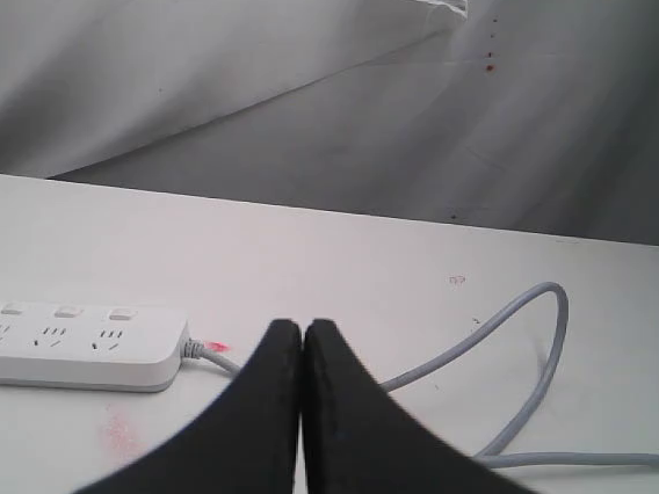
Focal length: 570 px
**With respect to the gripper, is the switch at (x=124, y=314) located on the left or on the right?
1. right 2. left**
2.

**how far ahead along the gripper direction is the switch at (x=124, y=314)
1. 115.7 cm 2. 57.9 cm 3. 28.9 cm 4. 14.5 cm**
3.

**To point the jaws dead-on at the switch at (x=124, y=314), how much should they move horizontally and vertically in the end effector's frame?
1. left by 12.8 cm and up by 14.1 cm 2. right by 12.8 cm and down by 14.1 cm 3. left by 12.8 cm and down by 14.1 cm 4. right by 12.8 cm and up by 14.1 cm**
3.

